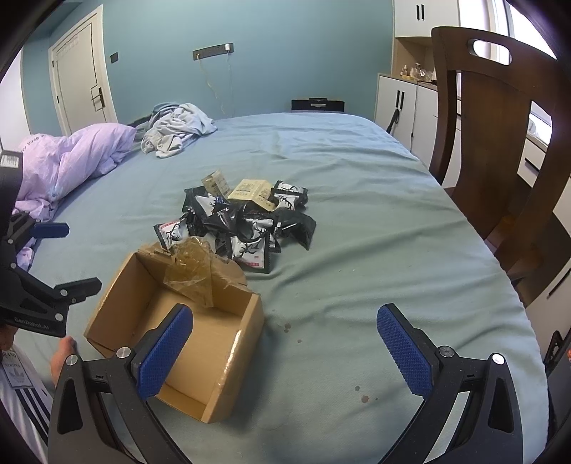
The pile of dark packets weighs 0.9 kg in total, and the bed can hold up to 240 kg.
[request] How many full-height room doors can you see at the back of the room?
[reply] You can see one full-height room door.
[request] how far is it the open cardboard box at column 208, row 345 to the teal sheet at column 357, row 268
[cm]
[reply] 21.6cm.
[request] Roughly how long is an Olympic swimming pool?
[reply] About 50 metres
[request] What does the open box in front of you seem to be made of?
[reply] It seems to be made of cardboard.
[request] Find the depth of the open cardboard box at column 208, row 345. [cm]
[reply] 22.5cm.
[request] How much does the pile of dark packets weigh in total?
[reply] The pile of dark packets weighs 0.9 kg in total.
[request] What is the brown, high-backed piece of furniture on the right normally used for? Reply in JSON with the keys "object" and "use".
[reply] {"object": "chair", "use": "sitting on"}
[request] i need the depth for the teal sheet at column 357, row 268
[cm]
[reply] 29.4cm.
